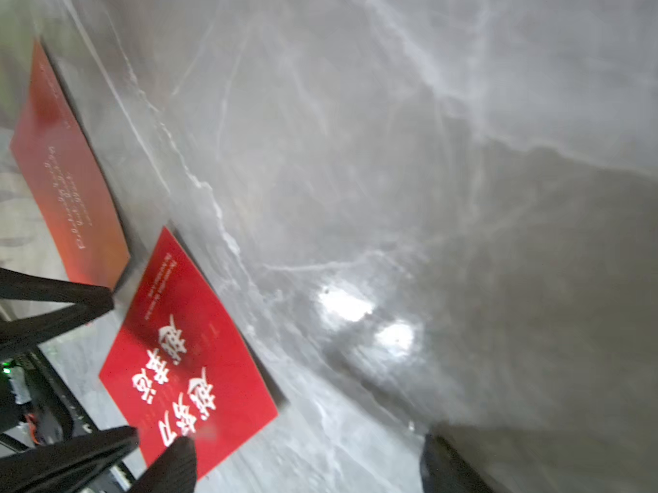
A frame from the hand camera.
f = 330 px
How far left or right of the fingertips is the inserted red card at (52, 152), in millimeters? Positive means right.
-167
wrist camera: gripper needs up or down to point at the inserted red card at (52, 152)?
up
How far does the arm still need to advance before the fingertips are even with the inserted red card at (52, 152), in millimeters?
156
